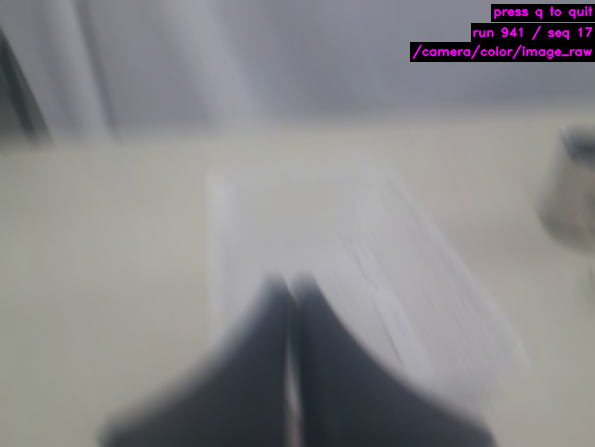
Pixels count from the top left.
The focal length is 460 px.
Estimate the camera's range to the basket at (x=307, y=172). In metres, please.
Roughly 0.379m from the viewpoint.

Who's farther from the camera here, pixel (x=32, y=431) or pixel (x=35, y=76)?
Pixel (x=35, y=76).

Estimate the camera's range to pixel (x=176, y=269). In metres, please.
The depth is 0.416m.

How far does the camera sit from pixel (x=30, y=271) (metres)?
Maybe 0.419m.

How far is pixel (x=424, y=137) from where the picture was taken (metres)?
Looks like 0.642m.

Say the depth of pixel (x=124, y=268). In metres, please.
About 0.419m from the camera.

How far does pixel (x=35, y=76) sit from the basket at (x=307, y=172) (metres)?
Roughly 0.523m in a straight line.

